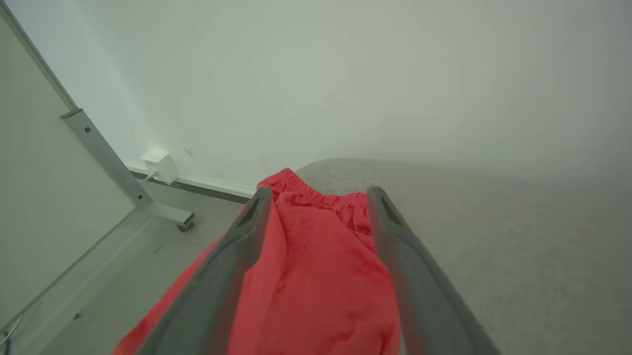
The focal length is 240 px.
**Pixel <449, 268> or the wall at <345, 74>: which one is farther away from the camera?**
the wall at <345, 74>

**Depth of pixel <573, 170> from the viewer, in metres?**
0.335 metres

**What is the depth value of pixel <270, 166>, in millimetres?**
561 millimetres

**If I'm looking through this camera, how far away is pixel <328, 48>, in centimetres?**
36.8 centimetres

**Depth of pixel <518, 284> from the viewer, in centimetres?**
17.7 centimetres

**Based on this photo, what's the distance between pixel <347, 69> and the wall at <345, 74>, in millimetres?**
8 millimetres

